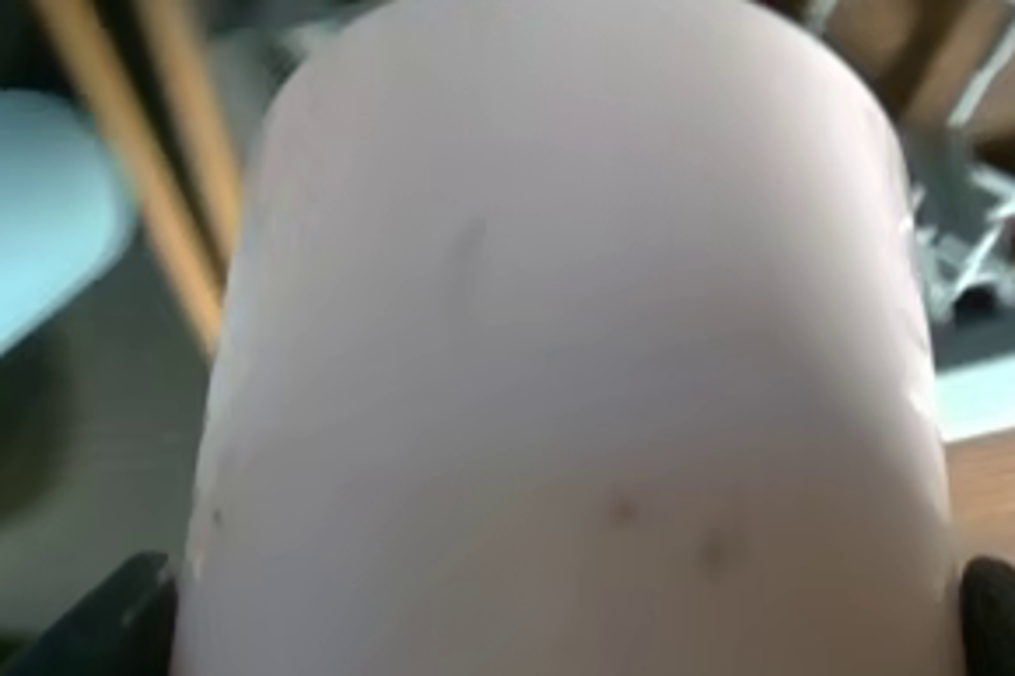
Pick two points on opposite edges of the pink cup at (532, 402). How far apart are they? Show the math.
Actual size ~ 5.5 cm
Edges: (208, 402), (932, 402)
Size in the image = 932 - 208 = 724 px
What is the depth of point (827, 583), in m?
0.070
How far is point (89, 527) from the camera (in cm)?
36.3
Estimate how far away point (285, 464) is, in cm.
7.6
